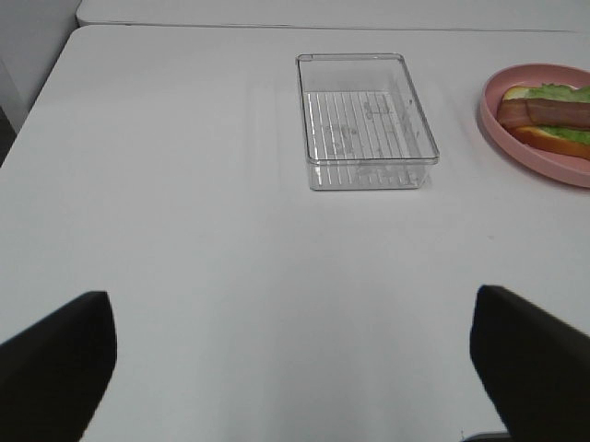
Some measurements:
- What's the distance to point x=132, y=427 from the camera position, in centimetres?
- About 32.8 centimetres from the camera.
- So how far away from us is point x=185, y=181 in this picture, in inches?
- It's about 19.1 inches away.
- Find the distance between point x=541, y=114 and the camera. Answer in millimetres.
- About 529 millimetres.
